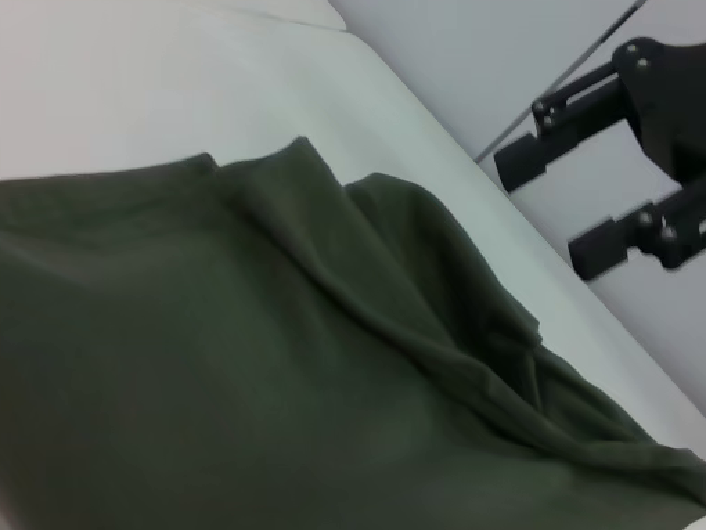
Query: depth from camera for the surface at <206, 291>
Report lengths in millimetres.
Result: The surface at <206, 291> sits about 358 millimeters away.
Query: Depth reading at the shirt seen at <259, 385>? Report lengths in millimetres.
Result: Its depth is about 340 millimeters.
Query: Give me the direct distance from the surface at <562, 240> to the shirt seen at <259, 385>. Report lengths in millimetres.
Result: Estimated: 527 millimeters.
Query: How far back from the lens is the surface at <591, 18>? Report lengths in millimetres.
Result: 757 millimeters or so.
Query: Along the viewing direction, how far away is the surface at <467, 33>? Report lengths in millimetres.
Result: The surface at <467, 33> sits about 807 millimeters away.
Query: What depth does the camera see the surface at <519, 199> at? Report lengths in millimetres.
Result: Depth: 817 millimeters.
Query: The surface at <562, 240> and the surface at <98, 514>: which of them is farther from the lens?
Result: The surface at <562, 240> lies farther out.
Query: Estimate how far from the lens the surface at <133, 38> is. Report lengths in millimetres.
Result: Around 498 millimeters.
